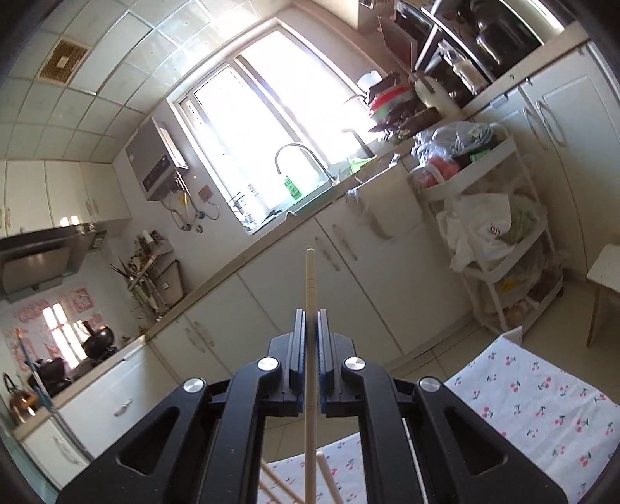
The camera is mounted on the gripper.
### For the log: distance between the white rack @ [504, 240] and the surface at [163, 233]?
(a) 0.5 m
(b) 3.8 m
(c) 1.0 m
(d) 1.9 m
(d) 1.9 m

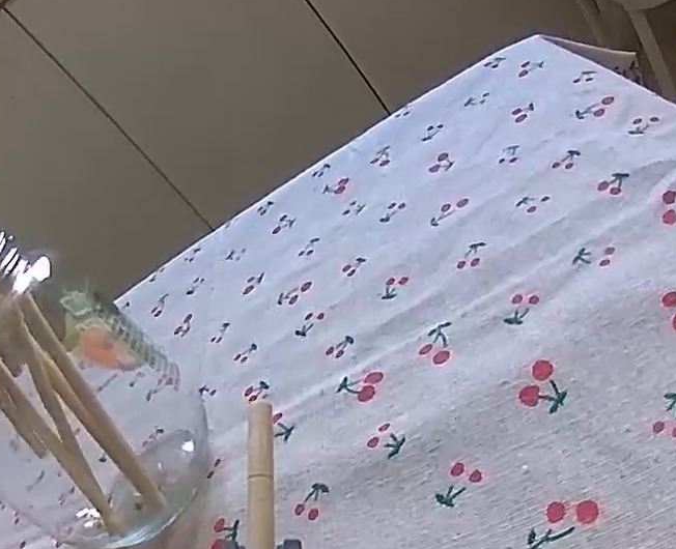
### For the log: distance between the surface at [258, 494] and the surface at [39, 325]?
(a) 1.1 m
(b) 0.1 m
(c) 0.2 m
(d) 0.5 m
(b) 0.1 m

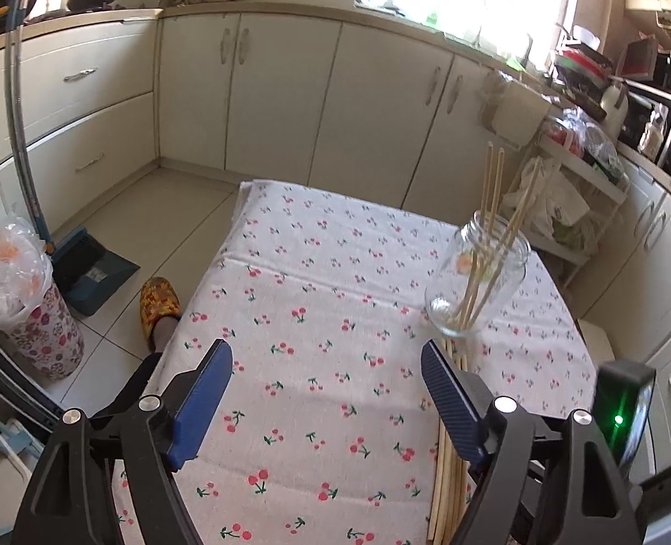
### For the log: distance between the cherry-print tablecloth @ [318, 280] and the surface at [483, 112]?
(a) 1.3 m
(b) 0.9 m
(b) 0.9 m

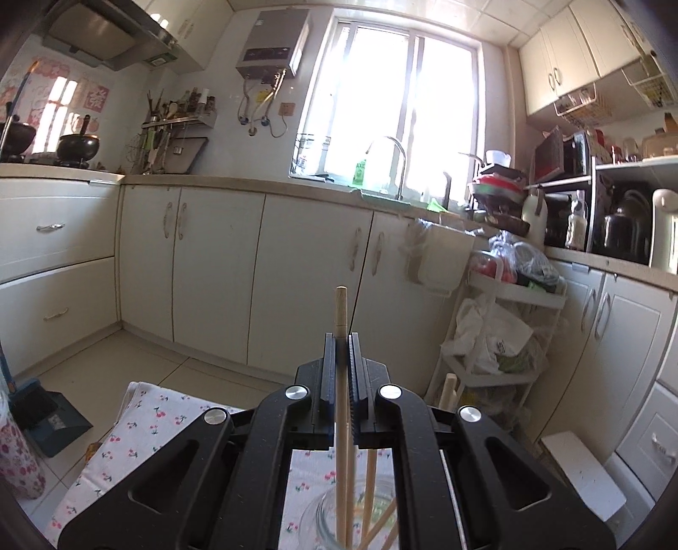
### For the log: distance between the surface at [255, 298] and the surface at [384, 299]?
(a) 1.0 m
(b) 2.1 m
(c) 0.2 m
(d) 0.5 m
(d) 0.5 m

